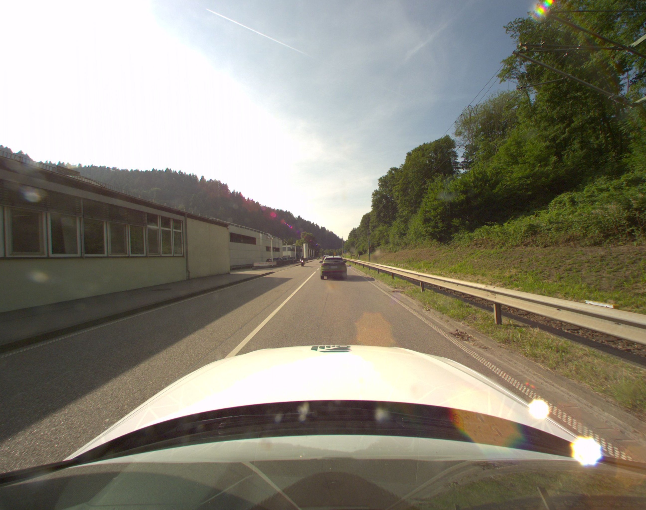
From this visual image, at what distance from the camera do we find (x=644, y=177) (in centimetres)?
1823

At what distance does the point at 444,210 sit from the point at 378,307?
84.9ft

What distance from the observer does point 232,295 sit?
9837 mm

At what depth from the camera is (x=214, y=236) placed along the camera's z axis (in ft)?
61.4

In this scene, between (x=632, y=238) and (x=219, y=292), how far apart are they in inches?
792

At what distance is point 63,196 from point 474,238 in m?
29.0

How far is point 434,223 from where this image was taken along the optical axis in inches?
1201

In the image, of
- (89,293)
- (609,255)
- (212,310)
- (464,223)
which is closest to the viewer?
(212,310)

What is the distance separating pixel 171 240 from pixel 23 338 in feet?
32.9

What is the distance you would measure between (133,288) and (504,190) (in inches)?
1412

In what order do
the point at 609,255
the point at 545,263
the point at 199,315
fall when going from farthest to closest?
the point at 545,263 > the point at 609,255 > the point at 199,315

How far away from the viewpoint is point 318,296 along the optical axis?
9.12 m

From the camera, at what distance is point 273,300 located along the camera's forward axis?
333 inches

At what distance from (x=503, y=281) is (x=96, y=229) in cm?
2219

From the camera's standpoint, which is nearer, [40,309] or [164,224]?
[40,309]

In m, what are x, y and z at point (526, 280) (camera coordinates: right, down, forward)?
(10.90, 1.48, 13.26)

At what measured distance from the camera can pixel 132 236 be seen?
1165 cm

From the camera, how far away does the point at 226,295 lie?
9709 millimetres

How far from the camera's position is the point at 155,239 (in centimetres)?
1243

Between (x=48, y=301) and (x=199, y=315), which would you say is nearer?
(x=199, y=315)

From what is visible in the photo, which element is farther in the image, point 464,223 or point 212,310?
point 464,223

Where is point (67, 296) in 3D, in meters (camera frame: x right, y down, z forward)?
(-8.85, 1.43, 8.22)

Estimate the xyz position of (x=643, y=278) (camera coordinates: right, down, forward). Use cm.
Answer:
(1227, 94, 938)
